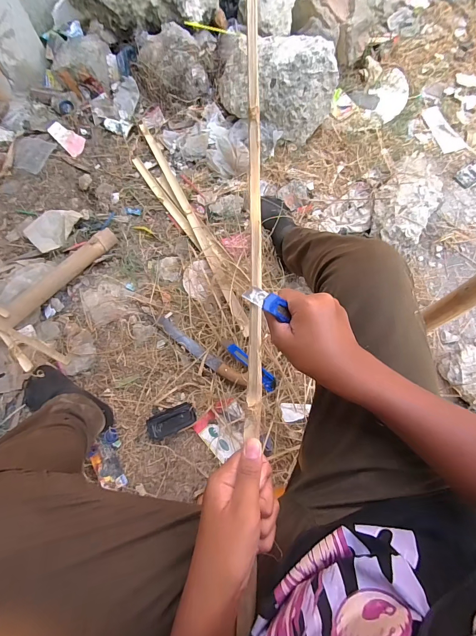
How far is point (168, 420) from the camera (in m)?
0.707
